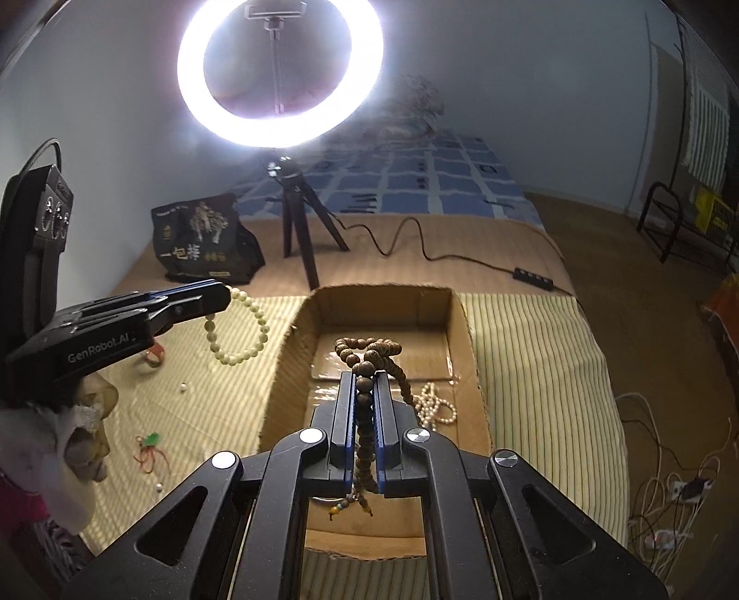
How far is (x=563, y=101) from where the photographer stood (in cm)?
93.4

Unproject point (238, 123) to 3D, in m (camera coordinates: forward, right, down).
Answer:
(0.284, -0.161, -0.236)

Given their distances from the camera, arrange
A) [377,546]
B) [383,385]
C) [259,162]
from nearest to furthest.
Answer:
1. [383,385]
2. [377,546]
3. [259,162]

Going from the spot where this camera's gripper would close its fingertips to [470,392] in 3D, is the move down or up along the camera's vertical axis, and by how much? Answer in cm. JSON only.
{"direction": "down", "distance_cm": 3.9}

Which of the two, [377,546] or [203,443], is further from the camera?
[203,443]

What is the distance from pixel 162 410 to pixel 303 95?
0.44 m

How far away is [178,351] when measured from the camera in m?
0.35

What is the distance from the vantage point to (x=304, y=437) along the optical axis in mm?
76

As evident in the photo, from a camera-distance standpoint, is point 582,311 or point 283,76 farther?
point 582,311

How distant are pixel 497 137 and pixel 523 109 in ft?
0.78

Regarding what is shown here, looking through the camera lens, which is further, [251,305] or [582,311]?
[582,311]

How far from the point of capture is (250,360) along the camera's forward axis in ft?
1.11

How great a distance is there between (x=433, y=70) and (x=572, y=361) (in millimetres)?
1463

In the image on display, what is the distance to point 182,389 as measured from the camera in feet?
1.00

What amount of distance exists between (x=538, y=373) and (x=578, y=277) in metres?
0.88

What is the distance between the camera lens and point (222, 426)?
0.889 ft

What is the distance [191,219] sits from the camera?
0.42 meters

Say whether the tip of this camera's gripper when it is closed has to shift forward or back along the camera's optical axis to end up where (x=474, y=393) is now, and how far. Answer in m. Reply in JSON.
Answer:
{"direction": "forward", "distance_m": 0.093}

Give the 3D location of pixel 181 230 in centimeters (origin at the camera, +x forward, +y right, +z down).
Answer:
(43.5, -33.8, -14.1)

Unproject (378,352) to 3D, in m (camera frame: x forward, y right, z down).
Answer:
(0.127, 0.007, 0.021)

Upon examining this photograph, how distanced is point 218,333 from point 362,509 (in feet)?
1.00

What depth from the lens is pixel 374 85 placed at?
258 millimetres

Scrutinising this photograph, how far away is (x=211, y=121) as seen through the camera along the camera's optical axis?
0.27 m

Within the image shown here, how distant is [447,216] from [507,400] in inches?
15.97

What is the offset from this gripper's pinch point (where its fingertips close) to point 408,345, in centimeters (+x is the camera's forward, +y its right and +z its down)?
(19.3, 5.0, 0.8)

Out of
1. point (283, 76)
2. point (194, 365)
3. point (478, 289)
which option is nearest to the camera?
point (283, 76)

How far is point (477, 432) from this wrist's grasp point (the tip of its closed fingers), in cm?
13.5
